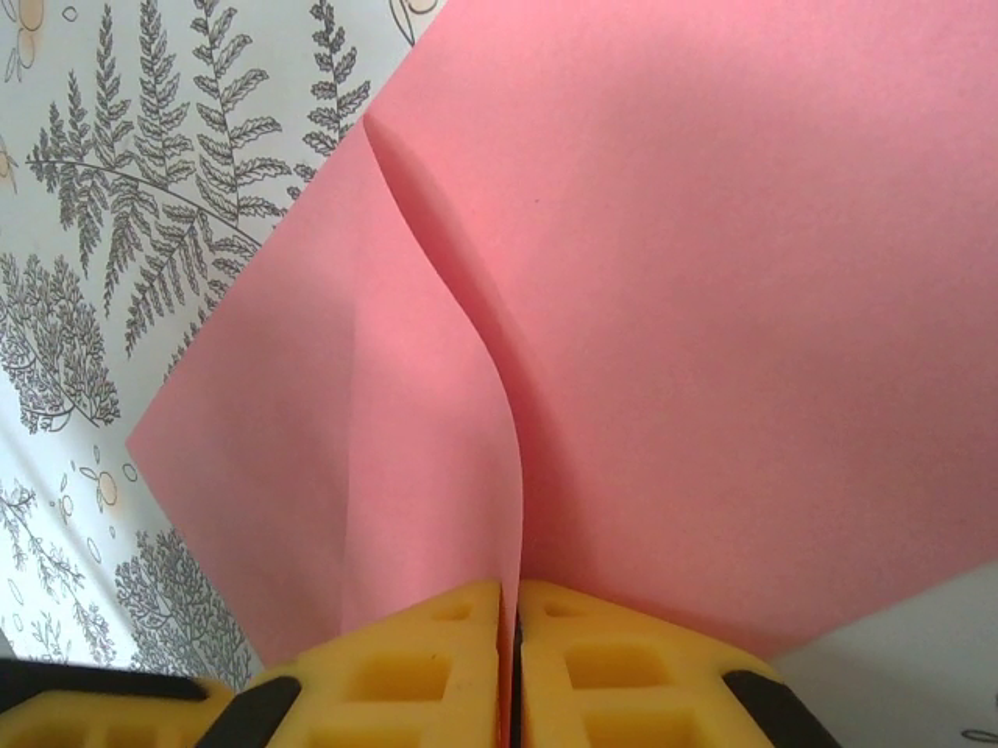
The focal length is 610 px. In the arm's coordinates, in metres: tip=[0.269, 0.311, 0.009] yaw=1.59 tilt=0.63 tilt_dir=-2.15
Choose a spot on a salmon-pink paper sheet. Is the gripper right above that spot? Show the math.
Salmon-pink paper sheet: at (635, 279)
Going straight down, the gripper lands at: (513, 603)
Gap right in the picture ≈ 0.020 m
Gap up in the picture ≈ 0.049 m
Picture right, in the arm's axes = (cos(yaw), sin(yaw)) = (cos(1.59), sin(1.59)) = (-0.019, 1.000)
Picture up, in the arm's axes = (-sin(yaw), cos(yaw)) = (-1.000, -0.019)
Move = gap right × picture right + gap up × picture up = 0.020 × (-0.019, 1.000) + 0.049 × (-1.000, -0.019) = (-0.049, 0.019) m
Target = tip + move = (0.269, 0.311) + (-0.049, 0.019) = (0.220, 0.330) m
Distance to move = √((-0.049)² + 0.019²) = 0.053 m
Lined up (within 0.02 m)? 0.053 ≥ 0.02, so no
